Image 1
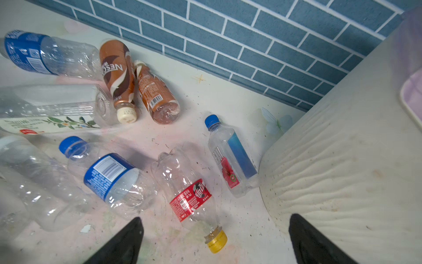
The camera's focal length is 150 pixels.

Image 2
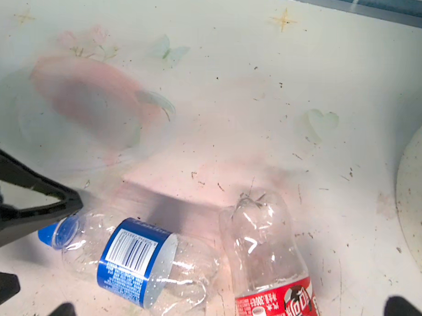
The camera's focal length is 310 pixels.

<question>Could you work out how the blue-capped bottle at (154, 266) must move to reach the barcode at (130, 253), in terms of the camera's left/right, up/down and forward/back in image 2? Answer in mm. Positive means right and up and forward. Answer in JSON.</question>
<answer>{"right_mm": -19, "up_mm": 8, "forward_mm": 4}</answer>
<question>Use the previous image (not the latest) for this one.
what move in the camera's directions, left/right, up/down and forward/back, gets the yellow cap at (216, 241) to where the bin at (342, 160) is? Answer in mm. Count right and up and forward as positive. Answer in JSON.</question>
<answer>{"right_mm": 149, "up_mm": 115, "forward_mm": -38}</answer>
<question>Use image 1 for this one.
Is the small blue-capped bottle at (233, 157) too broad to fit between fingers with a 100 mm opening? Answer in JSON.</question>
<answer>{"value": false}</answer>
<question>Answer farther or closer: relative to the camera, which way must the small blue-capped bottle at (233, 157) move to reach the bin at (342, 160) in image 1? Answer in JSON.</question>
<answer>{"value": "closer"}</answer>
